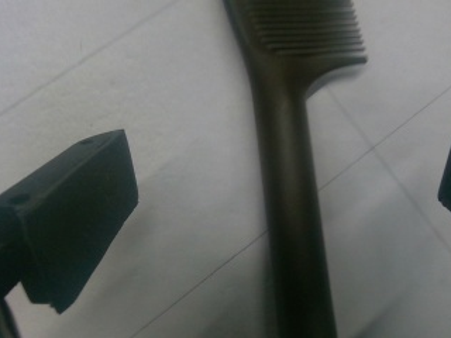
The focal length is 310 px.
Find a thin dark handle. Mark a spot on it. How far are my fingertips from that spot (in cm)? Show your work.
Where the fingertips would meet: pixel (281, 155), depth ≈ 10.8 cm
Thin dark handle: pixel (303, 299), depth ≈ 10.2 cm
Ahead = object depth - fingertip depth = 10.2 - 10.8 = -0.6 cm
Right of the fingertips ≈ 0.7 cm
Down from the fingertips ≈ 4.8 cm
Straight-line distance = √(ahead² + right² + down²) = √((-0.6)² + 0.7² + 4.8²) = 4.9 cm
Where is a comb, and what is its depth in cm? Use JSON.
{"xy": [298, 35], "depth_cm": 11.6}
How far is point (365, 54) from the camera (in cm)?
12.2
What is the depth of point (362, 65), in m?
0.122
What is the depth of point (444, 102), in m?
0.124
